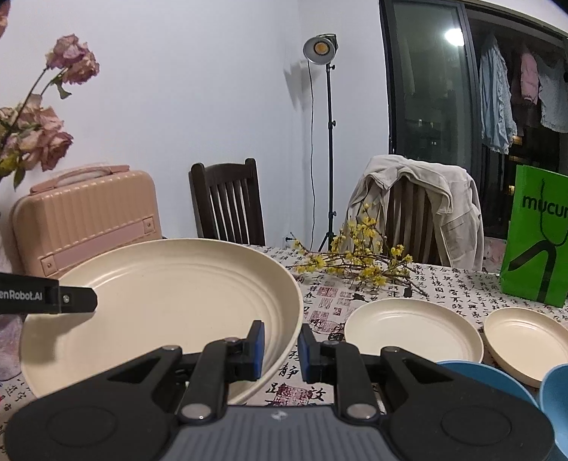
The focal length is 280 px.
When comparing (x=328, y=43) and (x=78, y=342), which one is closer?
(x=78, y=342)

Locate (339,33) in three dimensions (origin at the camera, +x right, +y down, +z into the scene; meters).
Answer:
(0.382, -1.387, 1.583)

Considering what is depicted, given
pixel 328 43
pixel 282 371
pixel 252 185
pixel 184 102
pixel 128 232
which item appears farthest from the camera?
pixel 328 43

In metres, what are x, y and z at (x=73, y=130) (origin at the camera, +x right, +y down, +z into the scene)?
(-0.485, -0.250, 0.490)

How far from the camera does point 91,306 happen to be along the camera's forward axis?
0.504 ft

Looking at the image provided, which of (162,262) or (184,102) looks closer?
(162,262)

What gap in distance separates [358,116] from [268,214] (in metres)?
0.901

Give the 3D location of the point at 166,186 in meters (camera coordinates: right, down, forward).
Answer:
(-0.359, -0.143, 0.810)

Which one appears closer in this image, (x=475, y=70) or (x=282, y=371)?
(x=282, y=371)

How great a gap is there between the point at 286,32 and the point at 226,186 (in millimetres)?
1237

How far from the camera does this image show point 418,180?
112.3 cm

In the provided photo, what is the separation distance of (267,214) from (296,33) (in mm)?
1349

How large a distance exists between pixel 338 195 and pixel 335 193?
0.023 m

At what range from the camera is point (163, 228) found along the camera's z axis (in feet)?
2.670

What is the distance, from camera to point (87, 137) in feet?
1.749

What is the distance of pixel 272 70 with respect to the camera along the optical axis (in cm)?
142.1

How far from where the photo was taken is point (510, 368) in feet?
0.768

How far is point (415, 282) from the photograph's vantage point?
539 mm

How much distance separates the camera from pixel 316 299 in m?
0.489

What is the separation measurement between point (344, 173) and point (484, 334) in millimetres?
1555

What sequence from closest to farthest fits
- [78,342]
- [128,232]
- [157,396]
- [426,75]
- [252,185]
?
[157,396]
[78,342]
[128,232]
[252,185]
[426,75]

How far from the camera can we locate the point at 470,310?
41.8 cm

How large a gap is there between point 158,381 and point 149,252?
17.9 centimetres
